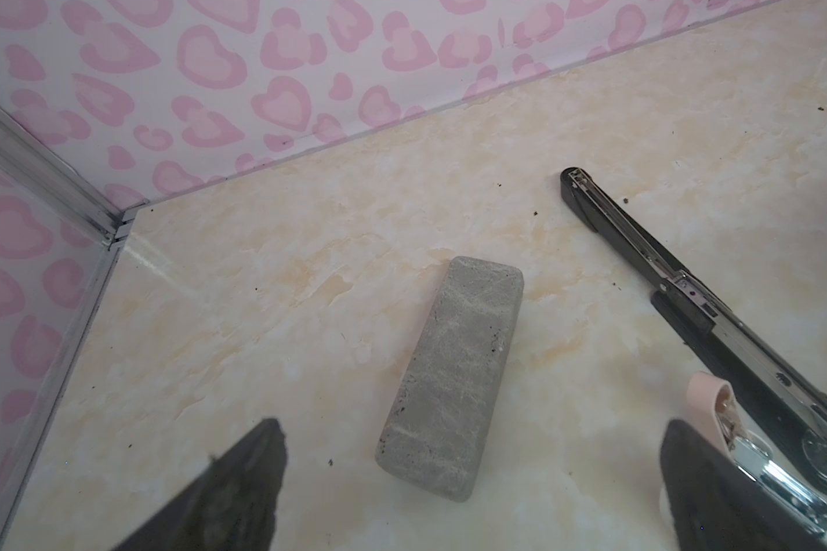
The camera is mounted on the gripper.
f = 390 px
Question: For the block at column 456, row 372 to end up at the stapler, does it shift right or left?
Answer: right

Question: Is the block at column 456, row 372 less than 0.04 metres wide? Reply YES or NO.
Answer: NO

